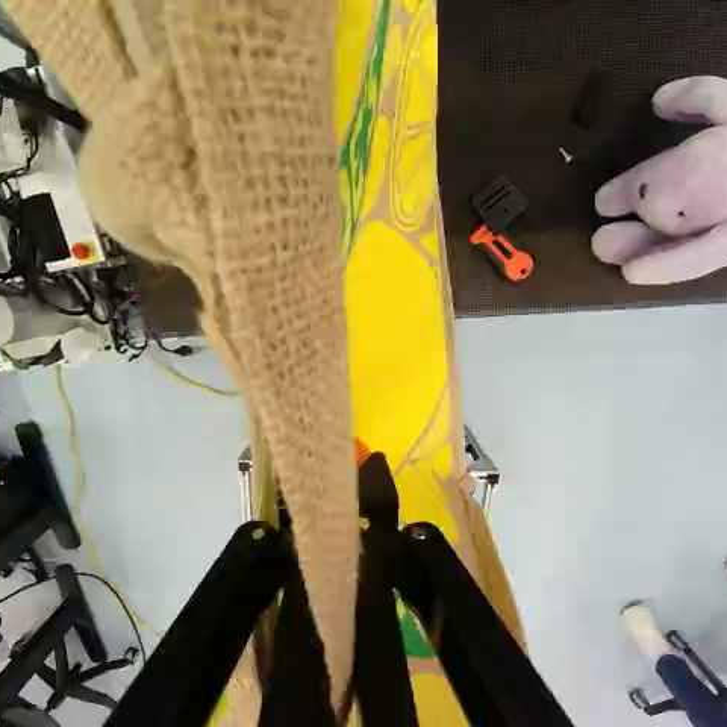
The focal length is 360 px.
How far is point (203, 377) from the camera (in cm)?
128.1
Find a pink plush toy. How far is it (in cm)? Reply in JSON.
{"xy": [718, 203], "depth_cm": 34.8}
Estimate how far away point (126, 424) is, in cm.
136.2
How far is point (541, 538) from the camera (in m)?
1.352
